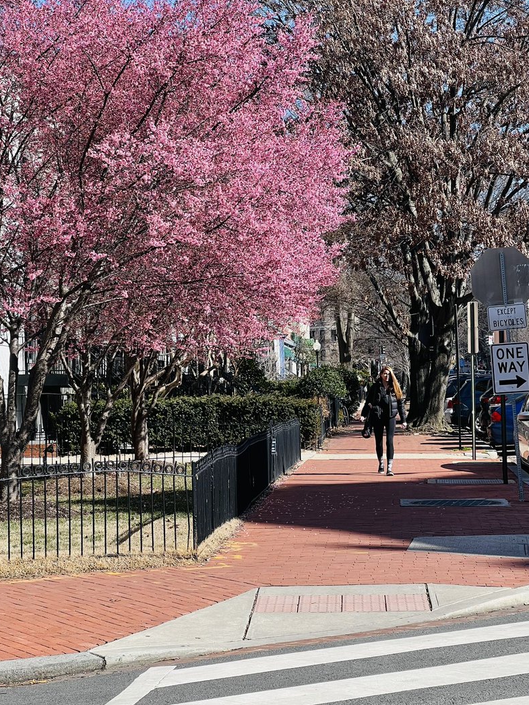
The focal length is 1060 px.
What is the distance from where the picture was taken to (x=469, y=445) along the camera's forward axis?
25909mm

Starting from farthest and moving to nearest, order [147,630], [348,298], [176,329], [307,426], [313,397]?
[348,298], [313,397], [307,426], [176,329], [147,630]

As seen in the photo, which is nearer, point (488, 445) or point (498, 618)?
point (498, 618)

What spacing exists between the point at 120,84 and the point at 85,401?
728 cm

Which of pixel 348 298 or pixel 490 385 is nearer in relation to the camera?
pixel 490 385

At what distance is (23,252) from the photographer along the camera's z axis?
13.0m

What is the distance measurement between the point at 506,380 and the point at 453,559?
16.1 feet

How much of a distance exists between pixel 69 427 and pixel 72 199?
1490cm

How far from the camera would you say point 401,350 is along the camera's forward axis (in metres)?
74.6

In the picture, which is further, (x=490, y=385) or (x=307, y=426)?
(x=490, y=385)

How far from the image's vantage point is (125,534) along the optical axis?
1214 centimetres

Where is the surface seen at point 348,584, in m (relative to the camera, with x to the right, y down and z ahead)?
(0.73, 2.00, 9.17)

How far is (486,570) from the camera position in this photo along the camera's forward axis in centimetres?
957

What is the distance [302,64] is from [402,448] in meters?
10.5

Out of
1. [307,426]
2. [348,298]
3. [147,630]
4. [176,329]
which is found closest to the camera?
[147,630]

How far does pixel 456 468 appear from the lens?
19.9 m

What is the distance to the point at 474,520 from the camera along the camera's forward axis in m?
12.6

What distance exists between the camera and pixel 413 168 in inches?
1124

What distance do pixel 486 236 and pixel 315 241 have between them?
12.7 meters

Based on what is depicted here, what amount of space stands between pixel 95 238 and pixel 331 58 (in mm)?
17920

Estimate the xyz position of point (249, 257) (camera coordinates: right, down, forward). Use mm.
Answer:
(-186, -1136, 12745)

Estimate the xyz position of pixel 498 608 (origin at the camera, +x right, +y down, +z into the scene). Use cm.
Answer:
(185, 203, 841)

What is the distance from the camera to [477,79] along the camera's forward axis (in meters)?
28.3
